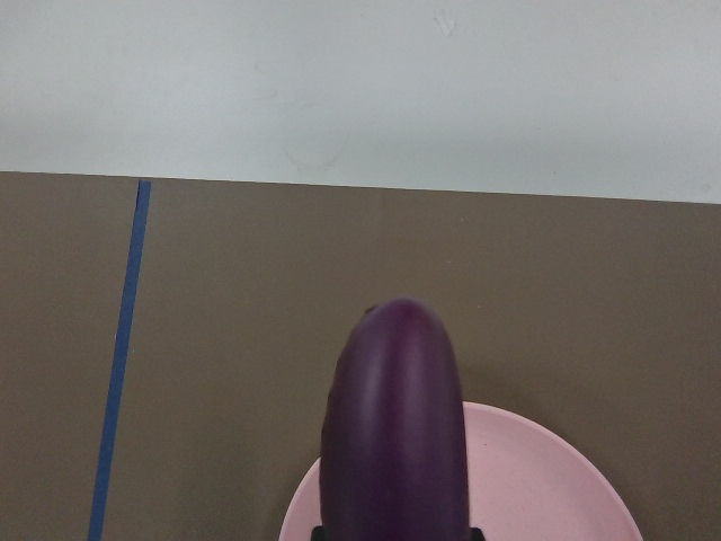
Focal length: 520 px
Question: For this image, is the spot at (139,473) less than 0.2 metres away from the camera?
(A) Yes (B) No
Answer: (B)

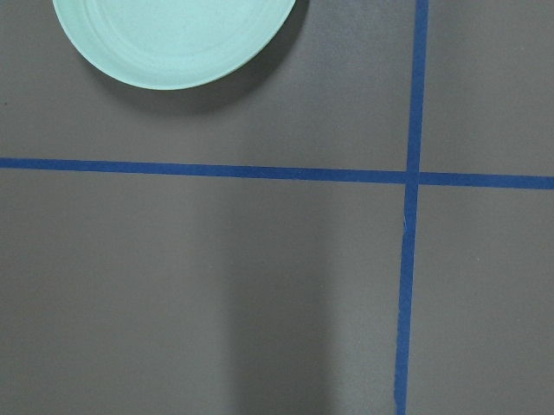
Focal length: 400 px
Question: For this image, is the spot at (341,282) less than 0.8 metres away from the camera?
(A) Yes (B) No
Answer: (A)

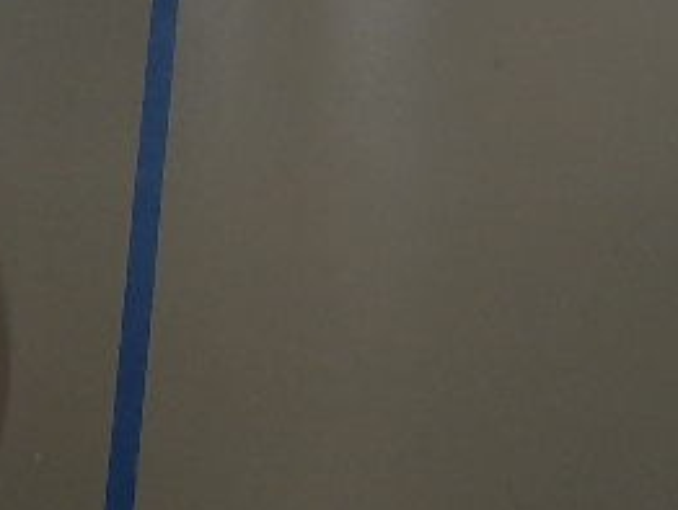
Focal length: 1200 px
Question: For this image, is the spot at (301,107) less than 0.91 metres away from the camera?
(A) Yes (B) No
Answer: (A)

